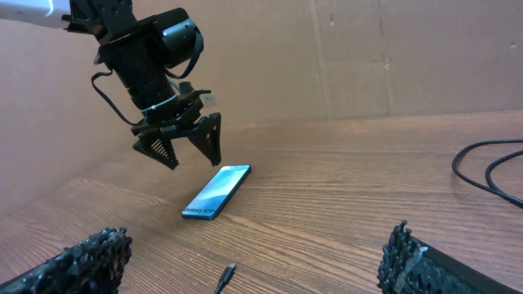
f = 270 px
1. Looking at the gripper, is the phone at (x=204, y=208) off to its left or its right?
left
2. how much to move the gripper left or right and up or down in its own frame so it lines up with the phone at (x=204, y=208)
left: 97 mm, down: 218 mm
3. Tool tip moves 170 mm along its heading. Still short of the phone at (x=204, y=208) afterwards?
yep
